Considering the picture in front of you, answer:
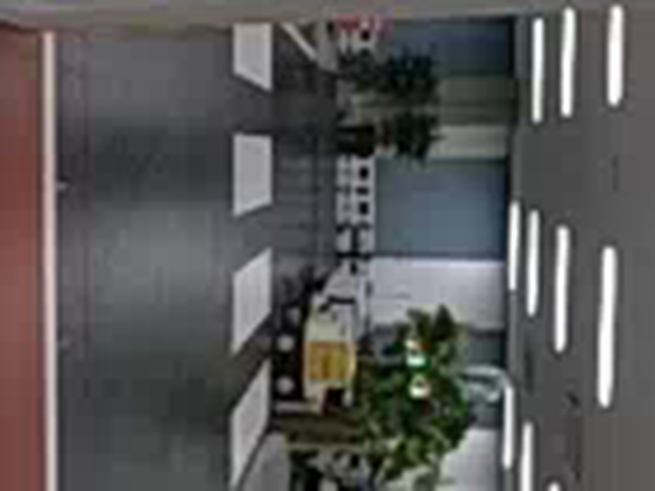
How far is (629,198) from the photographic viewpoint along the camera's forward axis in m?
8.23

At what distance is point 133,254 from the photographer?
166.60 inches

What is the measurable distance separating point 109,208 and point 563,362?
709.6 cm

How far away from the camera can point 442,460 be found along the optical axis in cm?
1036.3

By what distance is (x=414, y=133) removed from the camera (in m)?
11.40

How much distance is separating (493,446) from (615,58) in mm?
3955

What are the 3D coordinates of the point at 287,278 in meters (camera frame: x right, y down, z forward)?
(-0.416, 0.311, 9.841)

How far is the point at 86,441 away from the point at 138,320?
82.6cm

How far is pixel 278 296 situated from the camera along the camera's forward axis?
932.2 cm

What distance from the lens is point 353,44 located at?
38.470 feet

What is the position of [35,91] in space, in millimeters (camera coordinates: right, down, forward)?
(-875, -467, 2950)

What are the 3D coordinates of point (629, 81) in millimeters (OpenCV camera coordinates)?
(2189, -1244, 8387)

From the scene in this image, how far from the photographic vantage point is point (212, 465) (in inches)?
244.24

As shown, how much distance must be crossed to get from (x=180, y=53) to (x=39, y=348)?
2436 mm

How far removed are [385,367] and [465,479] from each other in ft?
5.13

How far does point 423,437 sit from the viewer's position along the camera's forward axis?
9.45 metres

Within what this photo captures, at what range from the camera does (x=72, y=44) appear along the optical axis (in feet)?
10.98
